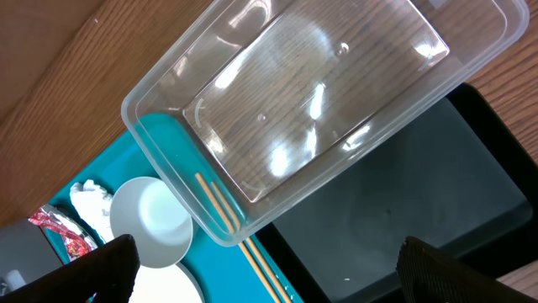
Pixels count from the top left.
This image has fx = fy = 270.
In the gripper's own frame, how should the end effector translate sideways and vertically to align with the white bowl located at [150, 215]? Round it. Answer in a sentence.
It's 16cm to the left and 17cm down in the gripper's frame.
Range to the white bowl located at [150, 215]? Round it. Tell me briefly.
38cm.
